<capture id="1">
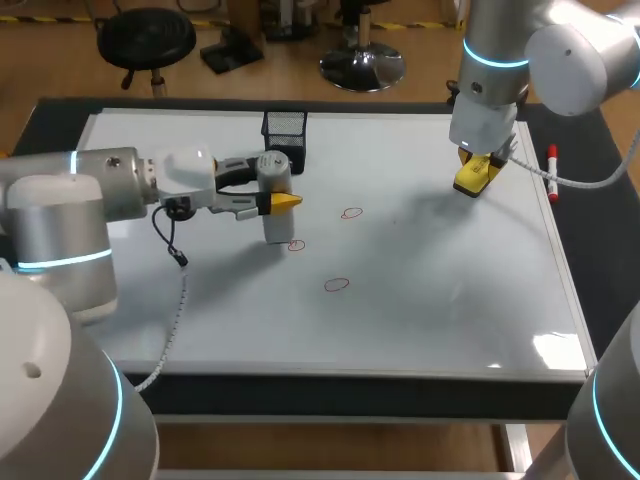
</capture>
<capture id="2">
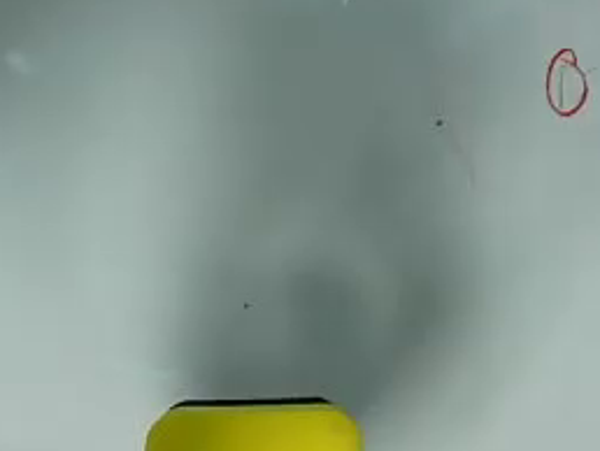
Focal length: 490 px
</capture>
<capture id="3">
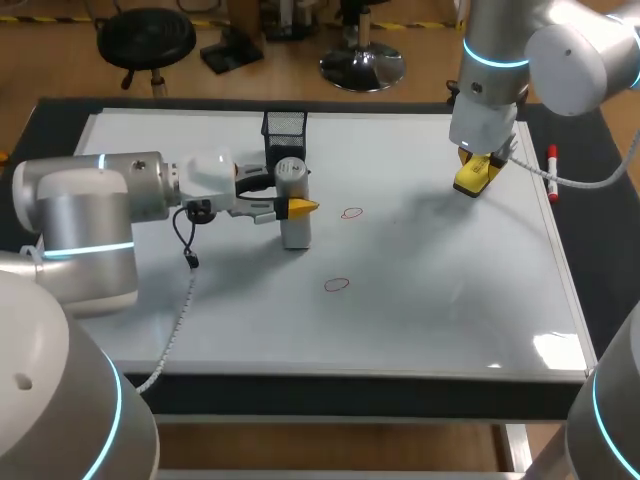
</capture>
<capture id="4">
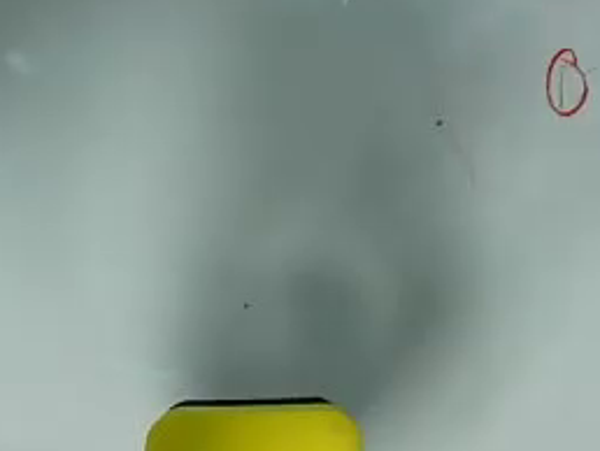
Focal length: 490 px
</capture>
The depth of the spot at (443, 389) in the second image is seventeen centimetres.
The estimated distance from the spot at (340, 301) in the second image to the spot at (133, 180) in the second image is nine centimetres.
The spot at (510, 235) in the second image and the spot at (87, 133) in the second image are seventeen centimetres apart.
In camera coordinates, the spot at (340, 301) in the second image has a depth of seventeen centimetres.
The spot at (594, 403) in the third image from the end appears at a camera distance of eighteen centimetres.
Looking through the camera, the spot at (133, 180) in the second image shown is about seventeen centimetres away.
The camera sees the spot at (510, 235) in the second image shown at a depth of eighteen centimetres.
